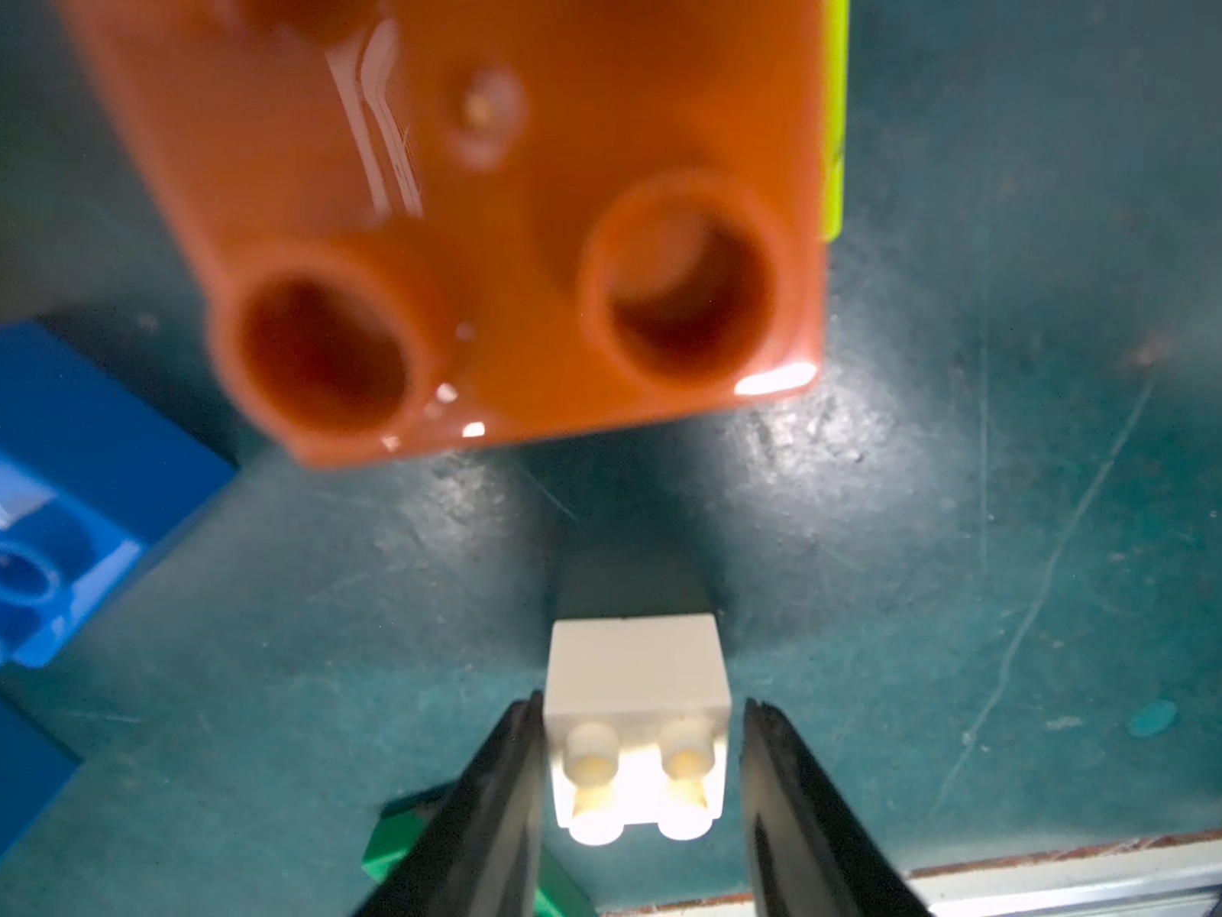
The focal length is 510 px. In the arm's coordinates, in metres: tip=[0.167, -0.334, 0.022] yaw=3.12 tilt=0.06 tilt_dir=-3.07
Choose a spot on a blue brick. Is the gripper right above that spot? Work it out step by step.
Blue brick: at (61, 475)
Spot straight below the gripper: (647, 737)
Gap right in the image: about -0.073 m
Gap up in the image: about 0.056 m
Image right, in the arm's axes = (cos(yaw), sin(yaw)) = (cos(3.12), sin(3.12)) = (-1.000, 0.022)
Image up, in the arm's axes = (-sin(yaw), cos(yaw)) = (-0.022, -1.000)
Move = gap right * image right + gap up * image up = -0.073 * (-1.000, 0.022) + 0.056 * (-0.022, -1.000) = (0.072, -0.058) m
Target = tip + move = (0.167, -0.334) + (0.072, -0.058) = (0.239, -0.392) m
Length of the move = sqrt(0.072^2 + (-0.058)^2) = 0.092 m
Lined up (within 0.02 m)? 0.092 >= 0.02, so no
